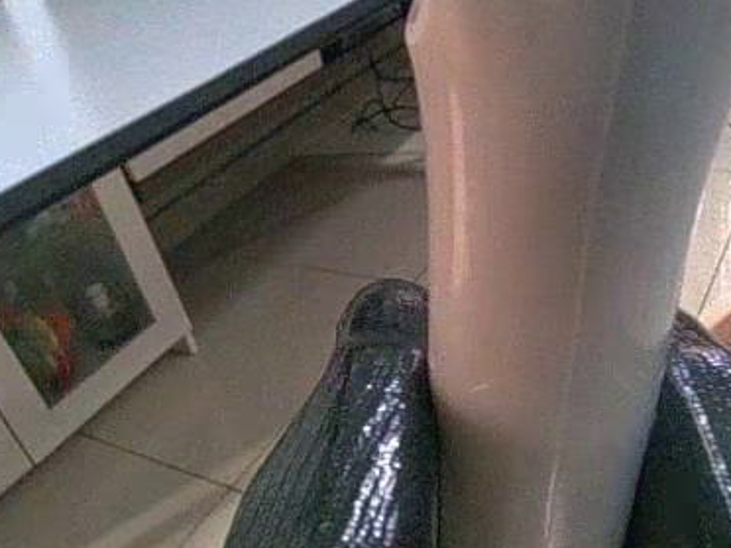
range to the surface at x=590, y=456:
0.065m
the surface at x=128, y=116 range from camera:
0.519m
the surface at x=217, y=99 depth value:
0.561m
sensor-to-surface at x=694, y=387 distance:
0.069m
